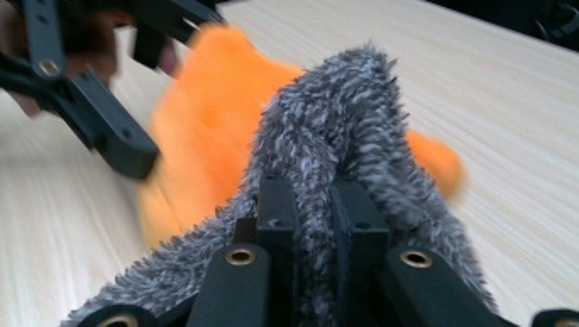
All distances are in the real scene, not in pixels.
1. Determine the distance from the spot at column 288, row 31 to the spot at column 254, row 39. Answer in a sentence.
A string stretched from the spot at column 288, row 31 to the spot at column 254, row 39 would measure 5 centimetres.
2. Of the two, the spot at column 254, row 39 and the spot at column 381, row 266, which one is farther back? Answer in a sentence.
Of the two, the spot at column 254, row 39 and the spot at column 381, row 266, the farther is the spot at column 254, row 39.
3. From this vantage point, how far off is the spot at column 366, row 238? Answer in a sentence.
Seen from the camera, the spot at column 366, row 238 lies at a depth of 7 centimetres.
